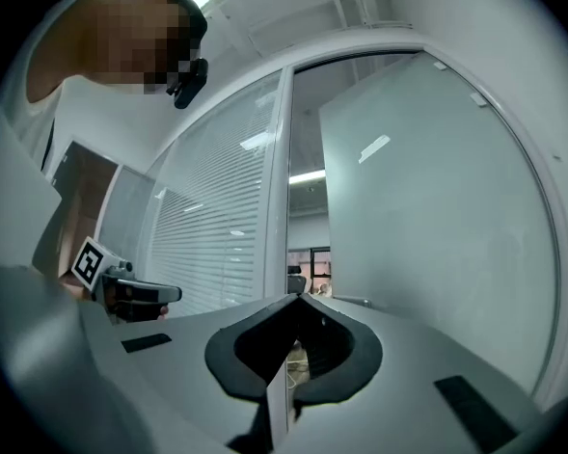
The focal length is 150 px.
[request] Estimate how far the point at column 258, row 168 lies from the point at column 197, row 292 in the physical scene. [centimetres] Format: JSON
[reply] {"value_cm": 52}
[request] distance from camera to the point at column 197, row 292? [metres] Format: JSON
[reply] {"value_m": 0.49}
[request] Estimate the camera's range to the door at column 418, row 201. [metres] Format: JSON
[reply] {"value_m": 0.28}
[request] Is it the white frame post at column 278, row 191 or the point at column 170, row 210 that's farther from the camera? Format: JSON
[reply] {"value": "point at column 170, row 210"}
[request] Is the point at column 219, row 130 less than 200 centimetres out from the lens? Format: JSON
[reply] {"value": true}
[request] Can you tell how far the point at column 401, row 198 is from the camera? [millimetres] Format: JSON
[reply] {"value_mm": 301}
